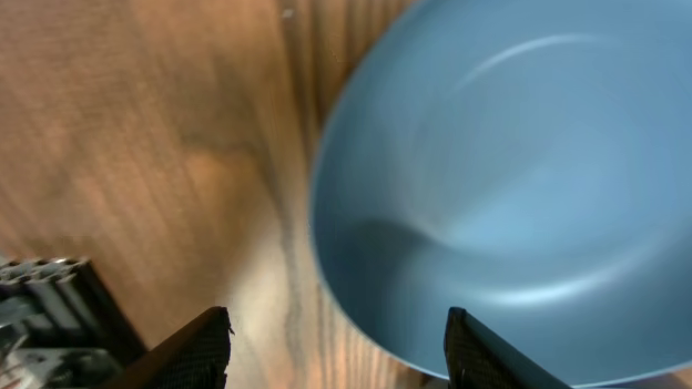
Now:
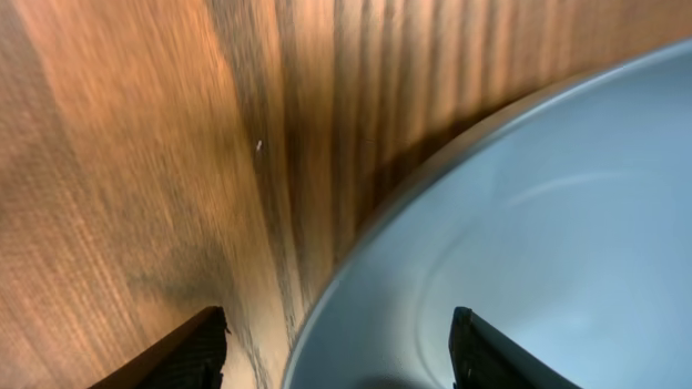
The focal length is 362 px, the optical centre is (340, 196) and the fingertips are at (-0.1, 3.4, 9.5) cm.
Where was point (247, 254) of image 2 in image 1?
[276, 112]
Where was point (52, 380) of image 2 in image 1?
[122, 229]
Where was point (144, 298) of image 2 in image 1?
[194, 154]
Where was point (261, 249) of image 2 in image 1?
[287, 109]
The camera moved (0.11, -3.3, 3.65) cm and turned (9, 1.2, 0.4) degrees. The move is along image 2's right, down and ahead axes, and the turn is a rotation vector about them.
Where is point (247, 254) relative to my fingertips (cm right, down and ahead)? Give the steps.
Match in image 1: (276, 112)
Lens distortion: small
Without the rotation = (276, 112) rotated by (-9, -1.2, -0.4) degrees = (269, 171)
Disparity in y = 171 - 254 = -83 px
Pixels from centre = 171 - 196 = -25 px
Depth = (focal length × move down - pixels from centre × move ahead) / disparity = (362 × (-3.3) - (-25) × 3.65) / (-83) = (-1194.6 - (-91.25)) / (-83) = -1103.35 / (-83) = 13.3 cm
Right of the camera = (x - centre x) × depth / focal length = (247 - 340) × 13.3 / 362 = -3.4 cm
Down from the camera = (y - centre y) × depth / focal length = (254 - 196) × 13.3 / 362 = 2.1 cm
Offset = (right, down, depth) - fingertips = (-3.4, 2.1, 13.3) - (-0.1, 3.4, 9.5) = (-3.3, -1.3, 3.8) cm
If I closed now, would that point be between the fingertips? no
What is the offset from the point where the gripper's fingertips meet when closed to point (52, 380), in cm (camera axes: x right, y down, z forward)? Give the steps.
Match in image 1: (122, 229)
Lens distortion: small
Without the rotation = (122, 229) rotated by (-9, -1.2, -0.4) degrees = (106, 290)
Disparity in y = 290 - 380 = -90 px
Pixels from centre = 290 - 196 = 94 px
Depth = (focal length × move down - pixels from centre × move ahead) / disparity = (362 × (-3.3) - 94 × 3.65) / (-90) = (-1194.6 - 343.1) / (-90) = -1537.7 / (-90) = 17.1 cm
Right of the camera ≈ -13.8 cm
Down from the camera ≈ 8.9 cm
Offset = (right, down, depth) - fingertips = (-13.8, 8.9, 17.1) - (-0.1, 3.4, 9.5) = (-13.7, 5.5, 7.6) cm
If I closed now, would that point be between the fingertips? no
